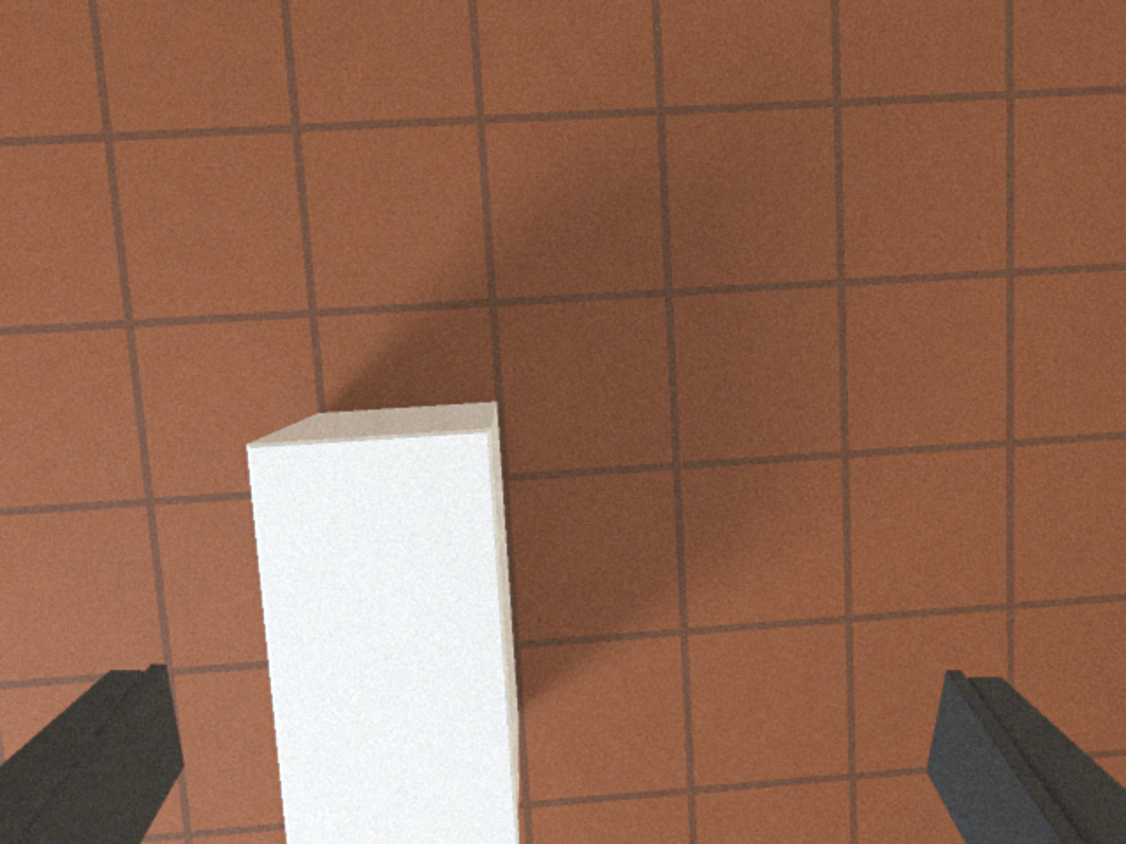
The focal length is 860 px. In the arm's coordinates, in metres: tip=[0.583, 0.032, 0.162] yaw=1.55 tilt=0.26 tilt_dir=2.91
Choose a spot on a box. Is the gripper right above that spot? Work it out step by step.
Box: pixel (389, 625)
Going straight down, the gripper lands at: (529, 475)
Gap right in the picture ≈ -0.030 m
Gap up in the picture ≈ -0.020 m
Picture right, in the arm's axes = (cos(yaw), sin(yaw)) = (cos(1.55), sin(1.55)) = (0.021, 1.000)
Picture up, in the arm's axes = (-sin(yaw), cos(yaw)) = (-1.000, 0.021)
Move = gap right × picture right + gap up × picture up = -0.030 × (0.021, 1.000) + (-0.020) × (-1.000, 0.021) = (0.019, -0.030) m
Target = tip + move = (0.583, 0.032) + (0.019, -0.030) = (0.602, 0.002) m
Length of the move = √(0.019² + (-0.030)²) = 0.036 m
Lined up (within 0.02 m)? 0.036 ≥ 0.02, so no
